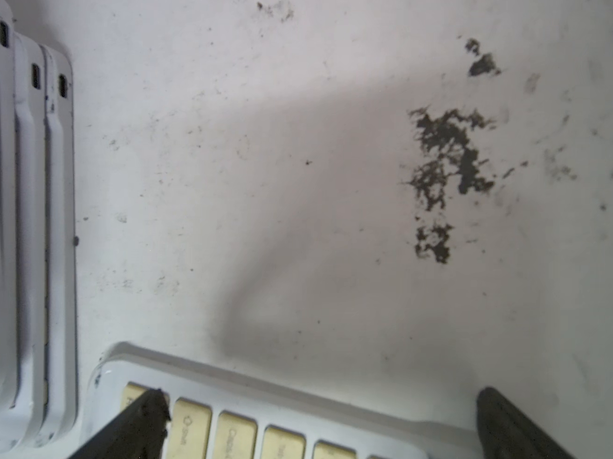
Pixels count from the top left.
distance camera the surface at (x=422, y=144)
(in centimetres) 10.0cm.
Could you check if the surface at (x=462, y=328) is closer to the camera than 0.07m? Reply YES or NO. NO.
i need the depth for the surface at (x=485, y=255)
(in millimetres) 95mm.
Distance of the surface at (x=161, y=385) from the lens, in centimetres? 12.1cm.
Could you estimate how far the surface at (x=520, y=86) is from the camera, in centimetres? 9.3cm.
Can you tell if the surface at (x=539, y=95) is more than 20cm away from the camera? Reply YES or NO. NO.
